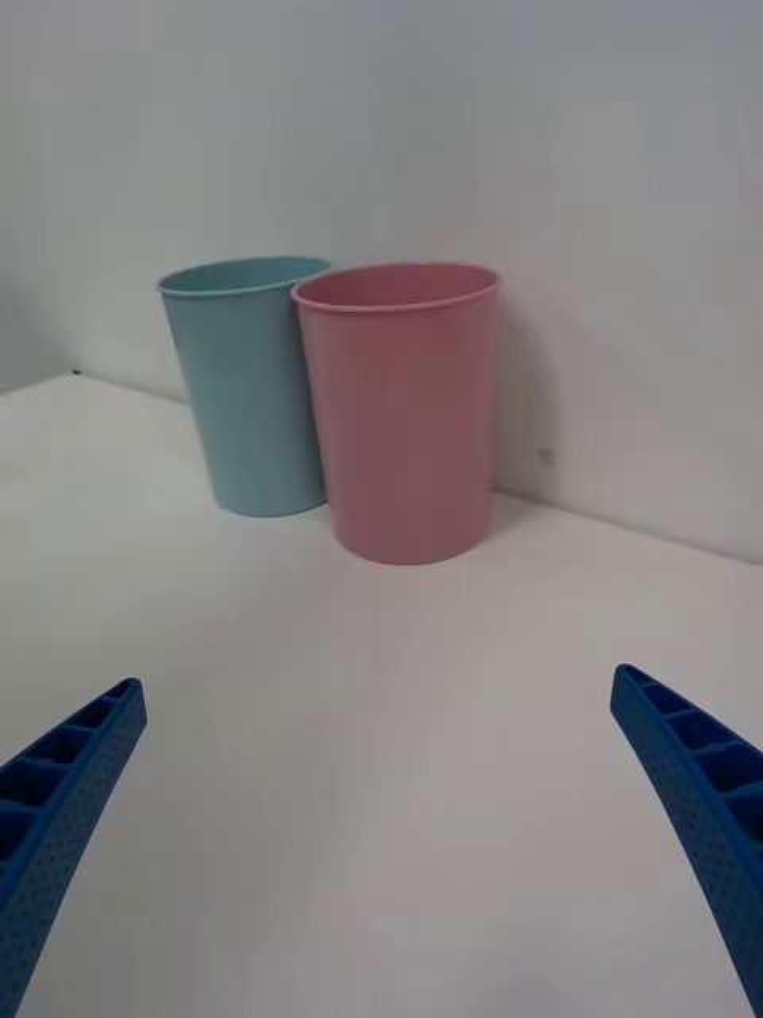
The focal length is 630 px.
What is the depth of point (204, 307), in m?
0.513
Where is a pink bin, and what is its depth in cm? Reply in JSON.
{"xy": [406, 420], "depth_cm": 46.9}
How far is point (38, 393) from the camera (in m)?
1.006
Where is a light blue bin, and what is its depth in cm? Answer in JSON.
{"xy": [247, 398], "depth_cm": 55.4}
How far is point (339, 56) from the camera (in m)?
0.526
